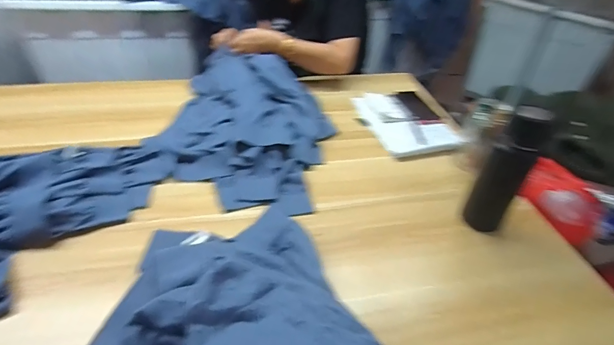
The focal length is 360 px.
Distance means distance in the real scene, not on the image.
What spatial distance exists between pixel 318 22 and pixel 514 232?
82.4 cm

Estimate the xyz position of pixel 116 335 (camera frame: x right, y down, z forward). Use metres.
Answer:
(-0.251, 0.215, 0.478)

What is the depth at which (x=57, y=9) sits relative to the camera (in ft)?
4.255

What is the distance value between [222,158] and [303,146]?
0.180 meters

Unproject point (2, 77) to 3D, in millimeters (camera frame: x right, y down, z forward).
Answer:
(-1368, -429, 1628)

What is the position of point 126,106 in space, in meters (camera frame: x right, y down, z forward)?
(-0.507, -0.186, 1.014)

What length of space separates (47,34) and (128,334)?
53.40 inches

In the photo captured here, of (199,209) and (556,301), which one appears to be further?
(199,209)

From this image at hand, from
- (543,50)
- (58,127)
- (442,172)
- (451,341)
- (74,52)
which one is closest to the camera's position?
(451,341)

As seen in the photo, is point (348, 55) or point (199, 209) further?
point (348, 55)

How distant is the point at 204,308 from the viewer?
1.499ft

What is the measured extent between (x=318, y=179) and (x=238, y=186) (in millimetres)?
172

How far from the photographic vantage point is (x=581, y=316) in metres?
0.521

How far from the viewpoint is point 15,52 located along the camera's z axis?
5.316ft

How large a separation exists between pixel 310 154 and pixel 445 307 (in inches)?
16.19

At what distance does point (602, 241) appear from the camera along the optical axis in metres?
0.891

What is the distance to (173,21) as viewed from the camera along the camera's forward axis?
1.418 meters

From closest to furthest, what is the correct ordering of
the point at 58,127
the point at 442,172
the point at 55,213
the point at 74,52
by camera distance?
the point at 55,213 → the point at 442,172 → the point at 58,127 → the point at 74,52

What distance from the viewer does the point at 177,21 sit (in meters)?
1.418

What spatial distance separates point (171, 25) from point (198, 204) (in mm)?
1012

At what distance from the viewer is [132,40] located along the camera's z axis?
144.1 cm

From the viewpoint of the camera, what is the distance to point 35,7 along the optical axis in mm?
1255

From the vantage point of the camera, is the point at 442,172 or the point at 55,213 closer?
the point at 55,213
